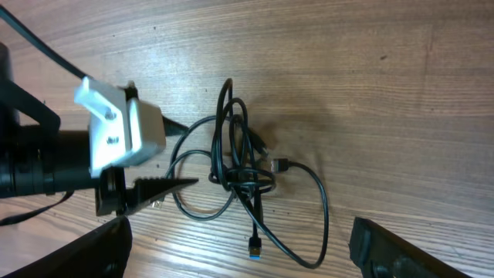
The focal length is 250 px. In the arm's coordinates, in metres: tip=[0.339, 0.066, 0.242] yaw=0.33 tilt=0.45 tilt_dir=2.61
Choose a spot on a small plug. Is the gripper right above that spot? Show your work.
Small plug: pixel (255, 240)
Going straight down, the gripper lands at: (302, 148)
Offset right in the image ≈ -0.044 m
Offset up in the image ≈ -0.099 m
Image right, in the arm's axes = (cos(yaw), sin(yaw)) = (cos(0.33), sin(0.33)) = (0.946, 0.324)
Image up, in the arm's axes = (-sin(yaw), cos(yaw)) = (-0.324, 0.946)
Move = offset right × image right + offset up × image up = -0.044 × (0.946, 0.324) + (-0.099) × (-0.324, 0.946) = (-0.010, -0.108) m
Goal = tip + move = (0.339, 0.066) + (-0.010, -0.108) = (0.329, -0.042) m
Length of the move = √((-0.010)² + (-0.108)²) = 0.108 m
Lined up (within 0.02 m)? 0.108 ≥ 0.02, so no
